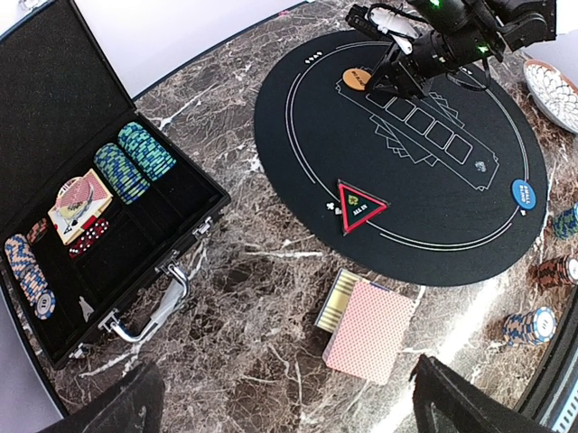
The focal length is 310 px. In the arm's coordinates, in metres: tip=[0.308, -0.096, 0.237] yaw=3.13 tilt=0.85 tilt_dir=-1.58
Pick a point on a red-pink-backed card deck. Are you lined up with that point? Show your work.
Red-pink-backed card deck: pixel (362, 349)
Where the gripper would land, going straight down: (288, 360)
Offset right in the picture ≈ 0.070 m
Offset up in the picture ≈ 0.009 m
Picture right, in the arm's axes = (cos(yaw), sin(yaw)) = (cos(3.13), sin(3.13)) = (-1.000, 0.012)
Picture up, in the arm's axes = (-sin(yaw), cos(yaw)) = (-0.012, -1.000)
Move = offset right * picture right + offset up * picture up = 0.070 * (-1.000, 0.012) + 0.009 * (-0.012, -1.000) = (-0.070, -0.008) m
Target = tip + move = (0.308, -0.096) + (-0.070, -0.008) = (0.238, -0.104) m
Length of the move = sqrt((-0.070)^2 + (-0.008)^2) = 0.070 m
Lined up (within 0.02 m)? 0.070 >= 0.02, so no
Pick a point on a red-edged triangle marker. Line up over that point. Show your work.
Red-edged triangle marker: pixel (359, 207)
Where the gripper would land, going straight down: (288, 360)
Offset right in the picture ≈ 0.088 m
Offset up in the picture ≈ 0.170 m
Picture right, in the arm's axes = (cos(yaw), sin(yaw)) = (cos(3.13), sin(3.13)) = (-1.000, 0.012)
Picture up, in the arm's axes = (-sin(yaw), cos(yaw)) = (-0.012, -1.000)
Move = offset right * picture right + offset up * picture up = 0.088 * (-1.000, 0.012) + 0.170 * (-0.012, -1.000) = (-0.090, -0.169) m
Target = tip + move = (0.308, -0.096) + (-0.090, -0.169) = (0.218, -0.265) m
Length of the move = sqrt((-0.090)^2 + (-0.169)^2) = 0.191 m
Already lined up (within 0.02 m)? 0.191 >= 0.02, so no
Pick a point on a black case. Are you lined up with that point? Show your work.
Black case: pixel (67, 105)
Where the gripper would land, going straight down: (288, 360)
Offset right in the picture ≈ -0.281 m
Offset up in the picture ≈ 0.281 m
Picture right, in the arm's axes = (cos(yaw), sin(yaw)) = (cos(3.13), sin(3.13)) = (-1.000, 0.012)
Picture up, in the arm's axes = (-sin(yaw), cos(yaw)) = (-0.012, -1.000)
Move = offset right * picture right + offset up * picture up = -0.281 * (-1.000, 0.012) + 0.281 * (-0.012, -1.000) = (0.278, -0.284) m
Target = tip + move = (0.308, -0.096) + (0.278, -0.284) = (0.586, -0.380) m
Length of the move = sqrt(0.278^2 + (-0.284)^2) = 0.397 m
Lined up (within 0.02 m)? 0.397 >= 0.02, so no
